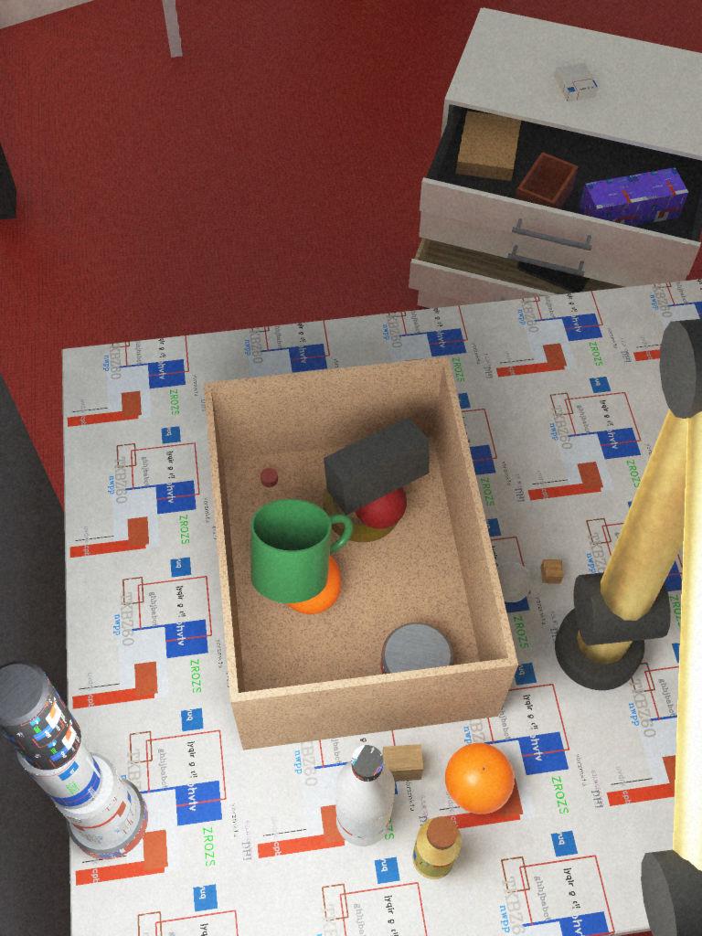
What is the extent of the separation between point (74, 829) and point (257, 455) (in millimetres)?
523

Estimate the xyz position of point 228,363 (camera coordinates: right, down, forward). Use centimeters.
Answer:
(-17.3, -14.7, 155.2)

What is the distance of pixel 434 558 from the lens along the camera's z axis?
1396mm

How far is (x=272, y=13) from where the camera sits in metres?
3.216

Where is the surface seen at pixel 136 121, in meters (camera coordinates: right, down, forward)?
(-0.579, -0.937, 2.984)

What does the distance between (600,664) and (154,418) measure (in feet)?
2.193

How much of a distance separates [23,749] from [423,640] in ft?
1.739

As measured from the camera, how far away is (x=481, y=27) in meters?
2.430

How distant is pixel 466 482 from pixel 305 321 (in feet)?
4.699

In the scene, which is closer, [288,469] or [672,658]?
[672,658]

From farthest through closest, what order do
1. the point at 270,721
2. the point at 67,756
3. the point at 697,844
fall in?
the point at 270,721 > the point at 67,756 > the point at 697,844

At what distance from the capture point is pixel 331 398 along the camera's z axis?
1.378 m

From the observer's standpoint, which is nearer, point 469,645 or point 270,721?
point 270,721

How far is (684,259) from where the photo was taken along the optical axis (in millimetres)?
2168

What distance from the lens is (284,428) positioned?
1422 mm

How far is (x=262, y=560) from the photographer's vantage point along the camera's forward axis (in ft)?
4.011

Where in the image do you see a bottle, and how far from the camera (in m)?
(436, 847), 1.106 m

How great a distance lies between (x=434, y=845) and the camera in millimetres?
1103
